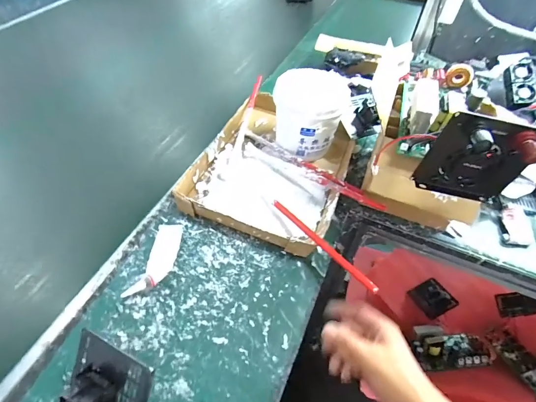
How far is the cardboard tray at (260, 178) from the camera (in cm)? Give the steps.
Edges: (187, 169), (327, 230)
Actual size ≈ 27.4 cm
Apparent size = √((327 − 187)² + (230 − 169)²) = 153 px
Focal length ≈ 310 px
Distance from the camera = focal length × actual size / apparent size = 310 × 27.4 / 153 = 55.5 cm
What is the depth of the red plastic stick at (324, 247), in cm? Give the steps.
Edges: (273, 201), (377, 292)
Actual size ≈ 19.0 cm
Apparent size = √((377 − 273)² + (292 − 201)²) = 138 px
Distance from the camera = focal length × actual size / apparent size = 310 × 19.0 / 138 = 42.7 cm
